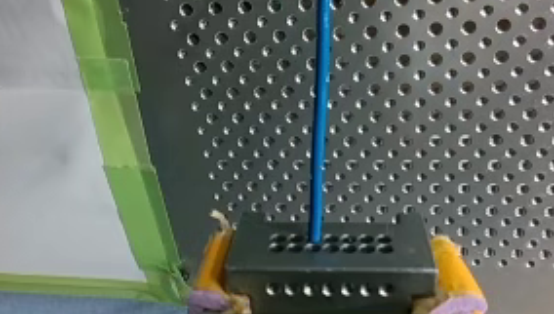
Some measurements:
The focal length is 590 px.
Could you estimate how far the spot at [514, 172] is from the camera, in centimetres? around 40.0 cm
Which is at a greater distance from the camera, the spot at [108, 186] or the spot at [55, 277]? the spot at [55, 277]
Is the spot at [104, 285] farther from the camera than the spot at [293, 6], or is it the other way around? the spot at [104, 285]
Which of the spot at [170, 274] or the spot at [373, 114] is the shorter distance from the camera? the spot at [373, 114]
